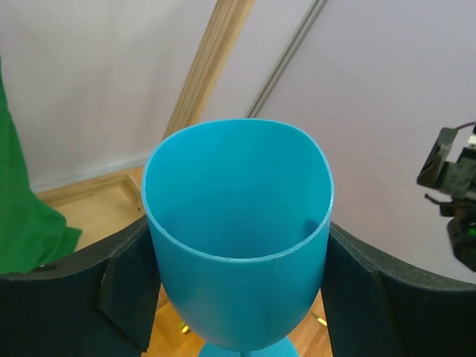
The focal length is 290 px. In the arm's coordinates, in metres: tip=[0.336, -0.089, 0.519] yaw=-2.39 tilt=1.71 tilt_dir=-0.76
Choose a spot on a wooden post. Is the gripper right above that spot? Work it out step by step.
Wooden post: at (227, 20)
Going straight down, the gripper lands at: (217, 250)
Error right in the image ≈ -0.030 m (measured parallel to the ground, though from here the point appears right of the landing spot)
Error up in the image ≈ 0.339 m
Image right, in the arm's axes = (cos(yaw), sin(yaw)) = (cos(-2.39), sin(-2.39)) = (-0.731, -0.683)
Image up, in the arm's axes = (-sin(yaw), cos(yaw)) = (0.683, -0.731)
Move = error right × image right + error up × image up = -0.030 × (-0.731, -0.683) + 0.339 × (0.683, -0.731) = (0.253, -0.227) m
New position = tip + move = (0.336, -0.089) + (0.253, -0.227) = (0.589, -0.316) m
Distance to move = √(0.253² + (-0.227)²) = 0.340 m
Lined up (within 0.02 m)? 0.340 ≥ 0.02, so no
